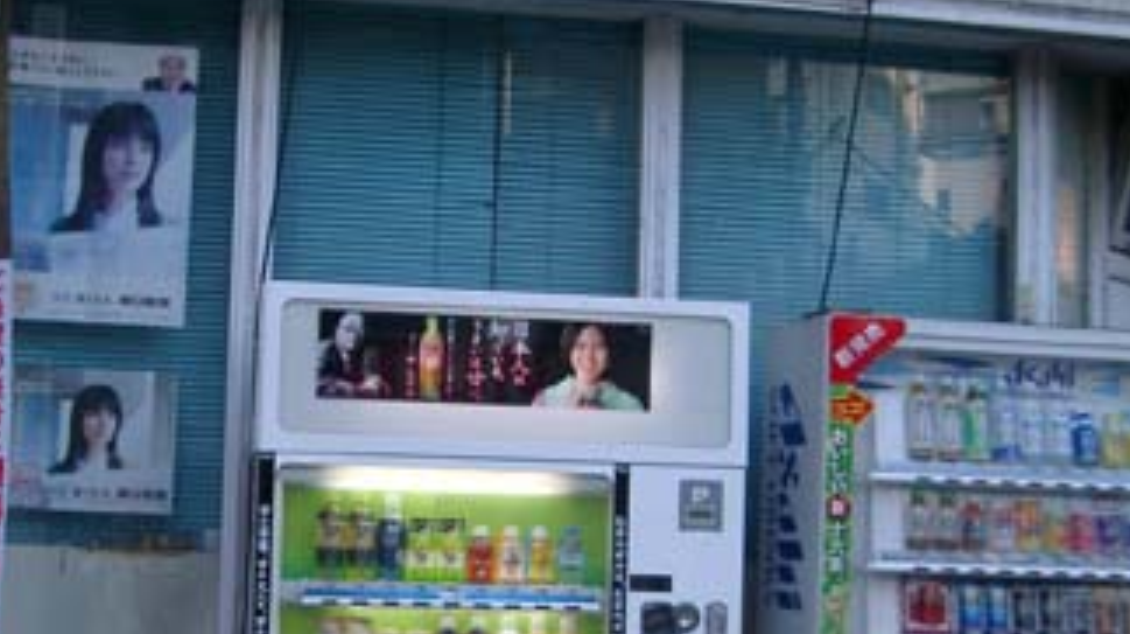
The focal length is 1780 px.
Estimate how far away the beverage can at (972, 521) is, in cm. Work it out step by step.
Opposite edges: (972, 497), (974, 552)
Real span ≈ 19.6 cm
Span in pixels = √((974 - 972)² + (552 - 497)²) = 55 px
Depth = focal length · real span / span in pixels = 1780 · 19.6 / 55 = 634.3 cm
